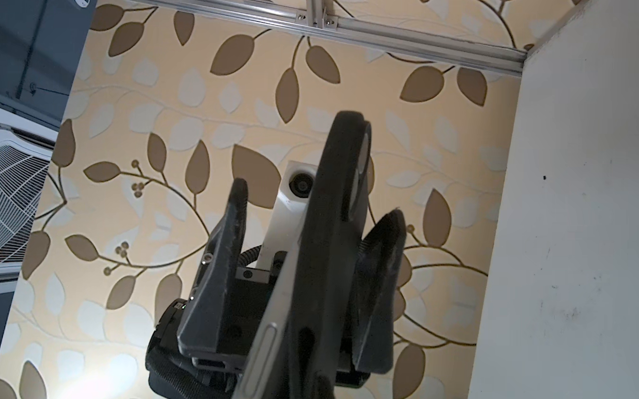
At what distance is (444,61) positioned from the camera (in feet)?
2.318

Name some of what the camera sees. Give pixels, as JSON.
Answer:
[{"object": "matte black phone case", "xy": [332, 231]}]

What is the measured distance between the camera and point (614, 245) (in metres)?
0.342

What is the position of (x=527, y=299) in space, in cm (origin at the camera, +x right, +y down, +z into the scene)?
(29.1, 13.4, 45.7)

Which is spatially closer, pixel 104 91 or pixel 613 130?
pixel 613 130

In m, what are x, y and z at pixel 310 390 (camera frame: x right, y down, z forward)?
(-0.002, 0.045, 0.078)

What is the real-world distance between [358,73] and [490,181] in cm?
35.0

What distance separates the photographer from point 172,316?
244 millimetres

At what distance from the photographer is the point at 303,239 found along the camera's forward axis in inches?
3.66

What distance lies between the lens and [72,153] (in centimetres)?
69.9

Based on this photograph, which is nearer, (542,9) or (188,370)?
(188,370)

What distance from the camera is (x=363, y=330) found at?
0.519ft

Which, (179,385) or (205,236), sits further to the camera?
(205,236)

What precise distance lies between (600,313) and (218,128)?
2.230 feet

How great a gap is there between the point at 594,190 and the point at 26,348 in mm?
1035

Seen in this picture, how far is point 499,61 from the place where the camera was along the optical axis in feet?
2.217

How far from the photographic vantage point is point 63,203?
68.4 centimetres

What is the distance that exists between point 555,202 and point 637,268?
0.490 ft
